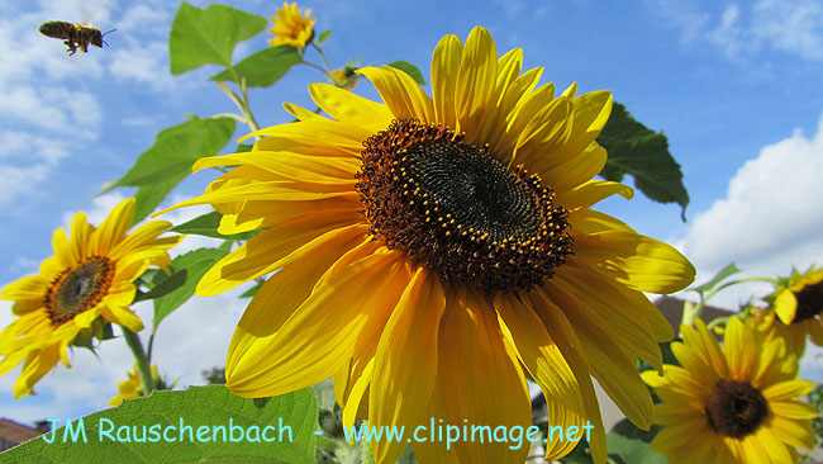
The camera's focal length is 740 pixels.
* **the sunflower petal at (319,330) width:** 2 cm
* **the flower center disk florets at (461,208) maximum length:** 8 cm
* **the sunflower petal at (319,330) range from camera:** 21 cm
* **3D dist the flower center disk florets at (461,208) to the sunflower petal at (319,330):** 7 cm
